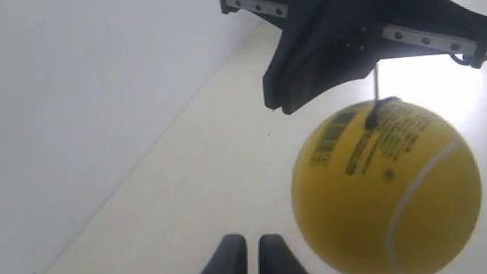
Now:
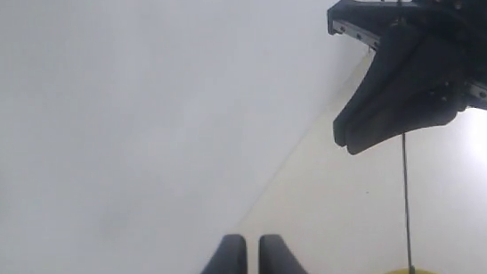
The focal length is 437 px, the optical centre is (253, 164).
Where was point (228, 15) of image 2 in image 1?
out of view
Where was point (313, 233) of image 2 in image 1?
[212, 177]
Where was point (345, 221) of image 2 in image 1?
[246, 163]
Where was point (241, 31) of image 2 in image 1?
out of view
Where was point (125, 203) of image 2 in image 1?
out of view
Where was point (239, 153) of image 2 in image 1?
[122, 91]
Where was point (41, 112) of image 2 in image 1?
out of view
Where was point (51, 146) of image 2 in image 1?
out of view
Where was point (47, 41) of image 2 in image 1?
out of view
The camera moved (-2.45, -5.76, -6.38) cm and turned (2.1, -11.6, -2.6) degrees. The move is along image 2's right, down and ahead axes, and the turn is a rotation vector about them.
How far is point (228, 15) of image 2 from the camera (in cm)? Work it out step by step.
Same point in image 1: out of view, so can't triangulate
Estimated depth ≈ 57.2 cm
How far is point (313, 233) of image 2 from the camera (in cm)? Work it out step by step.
Same point in image 1: (212, 177)
Lens distortion: small
Corrected for the turn = (212, 177) rotated by (-2.1, 11.6, 2.6) degrees = (300, 193)
Parallax in y = 193 − 233 = -40 px
Pixels from centre = 193 − 164 = 29 px
Depth = (focal length × move down − pixels from centre × move ahead) ÷ parallax = (437 × (-5.76) − 29 × (-6.38)) ÷ (-40) = (-2517.12 − (-185.02)) ÷ (-40) = -2332.1 ÷ (-40) = 58.3 cm
